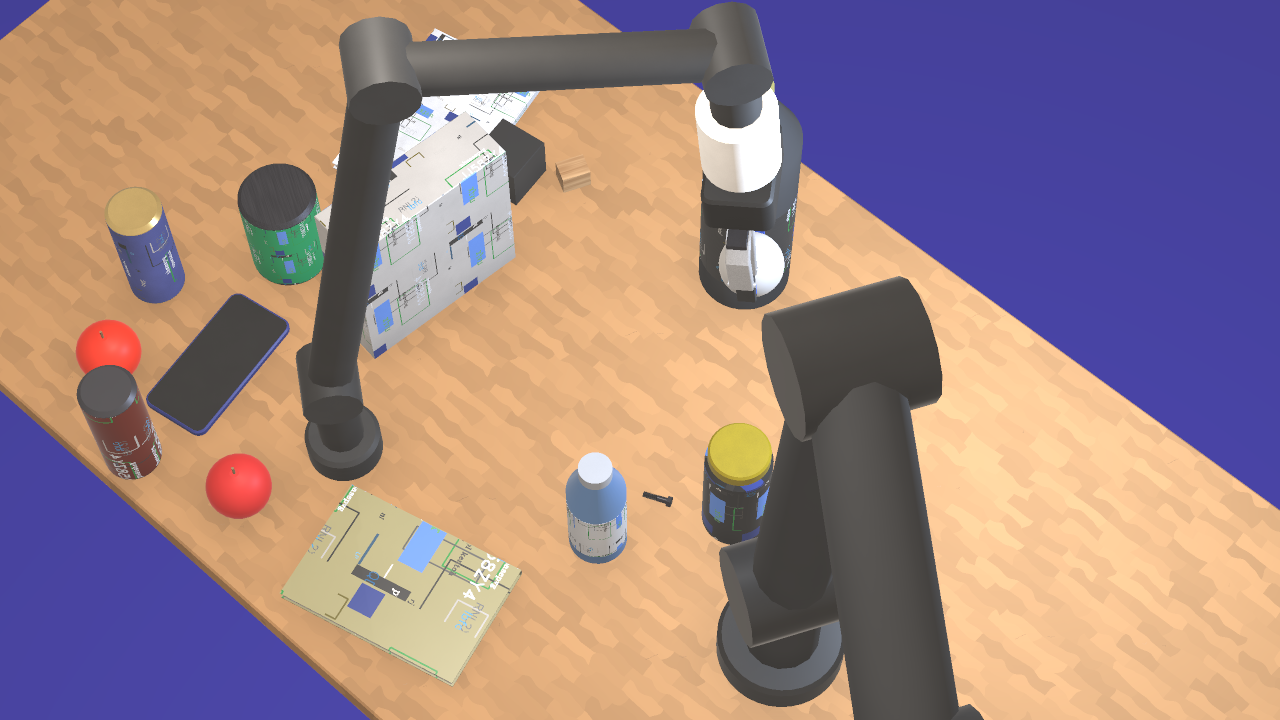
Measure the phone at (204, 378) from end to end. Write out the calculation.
True span ≈ 14.3 cm
Opposite edges: (171, 420), (264, 307)
Apparent span = √((264 − 171)² + (420 − 307)²) = 146 px
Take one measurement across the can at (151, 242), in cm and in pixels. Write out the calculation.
True span ≈ 5.2 cm
Opposite edges: (118, 254), (172, 236)
Apparent span = √((172 − 118)² + (254 − 236)²) = 57 px
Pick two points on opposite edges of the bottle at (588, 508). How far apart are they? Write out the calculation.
True span ≈ 5.2 cm
Opposite edges: (567, 508), (626, 508)
Apparent span = 626 − 567 = 59 px
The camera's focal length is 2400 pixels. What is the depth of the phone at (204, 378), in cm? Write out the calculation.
Distance from the camera = focal length × true span ÷ apparent span = 2400 × 14.3 ÷ 146 = 235.1 cm
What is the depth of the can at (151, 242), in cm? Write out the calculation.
Distance from the camera = focal length × true span ÷ apparent span = 2400 × 5.2 ÷ 57 = 218.9 cm
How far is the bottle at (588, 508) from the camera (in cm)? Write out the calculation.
Distance from the camera = focal length × true span ÷ apparent span = 2400 × 5.2 ÷ 59 = 211.5 cm
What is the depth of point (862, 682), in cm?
149.1
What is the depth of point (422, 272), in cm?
222.3
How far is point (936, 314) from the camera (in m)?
2.30
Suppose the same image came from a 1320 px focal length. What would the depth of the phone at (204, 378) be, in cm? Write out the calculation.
Distance from the camera = focal length × true span ÷ apparent span = 1320 × 14.3 ÷ 146 = 129.3 cm
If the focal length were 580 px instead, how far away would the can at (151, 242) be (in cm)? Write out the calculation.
Distance from the camera = focal length × true span ÷ apparent span = 580 × 5.2 ÷ 57 = 52.9 cm
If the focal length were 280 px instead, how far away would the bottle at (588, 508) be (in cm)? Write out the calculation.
Distance from the camera = focal length × true span ÷ apparent span = 280 × 5.2 ÷ 59 = 24.7 cm
